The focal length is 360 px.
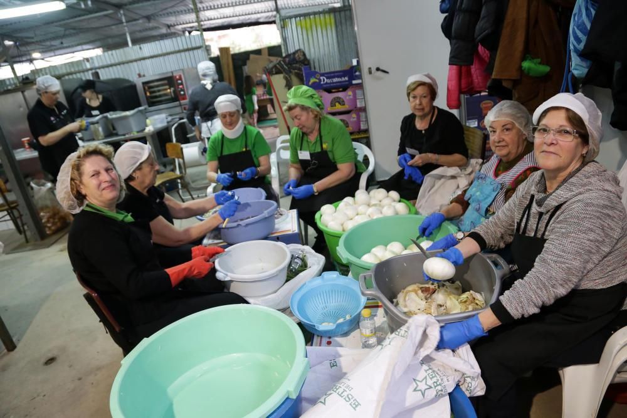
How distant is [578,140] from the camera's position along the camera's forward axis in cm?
119

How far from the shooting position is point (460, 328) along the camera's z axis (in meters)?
1.05

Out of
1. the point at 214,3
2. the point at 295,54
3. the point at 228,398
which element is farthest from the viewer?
the point at 214,3

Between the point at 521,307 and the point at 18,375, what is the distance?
3.14 meters

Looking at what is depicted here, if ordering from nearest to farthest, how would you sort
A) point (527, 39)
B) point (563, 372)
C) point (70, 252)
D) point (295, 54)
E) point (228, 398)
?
1. point (228, 398)
2. point (563, 372)
3. point (70, 252)
4. point (527, 39)
5. point (295, 54)

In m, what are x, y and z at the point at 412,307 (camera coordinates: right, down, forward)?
(0.36, 0.36, 1.31)

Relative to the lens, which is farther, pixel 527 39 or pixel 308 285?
pixel 527 39

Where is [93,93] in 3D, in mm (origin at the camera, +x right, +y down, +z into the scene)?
(-4035, -2124, 6531)

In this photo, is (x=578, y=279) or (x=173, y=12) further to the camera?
(x=173, y=12)

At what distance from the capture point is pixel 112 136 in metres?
5.86

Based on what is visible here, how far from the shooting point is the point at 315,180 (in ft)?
9.98

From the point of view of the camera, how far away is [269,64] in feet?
20.5

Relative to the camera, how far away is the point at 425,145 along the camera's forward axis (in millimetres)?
2730

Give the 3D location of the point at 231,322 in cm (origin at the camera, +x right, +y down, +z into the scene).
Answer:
(-27, 38, 119)

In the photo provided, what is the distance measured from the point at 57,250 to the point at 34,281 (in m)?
0.81

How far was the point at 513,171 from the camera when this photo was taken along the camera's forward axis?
185cm

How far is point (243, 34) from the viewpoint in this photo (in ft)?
42.4

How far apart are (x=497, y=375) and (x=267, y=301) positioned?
3.15 ft

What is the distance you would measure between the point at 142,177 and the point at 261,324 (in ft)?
4.55

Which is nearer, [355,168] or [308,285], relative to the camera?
[308,285]

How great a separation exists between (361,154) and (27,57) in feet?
41.3

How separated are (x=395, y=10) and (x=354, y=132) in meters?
1.57

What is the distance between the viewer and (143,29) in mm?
10695
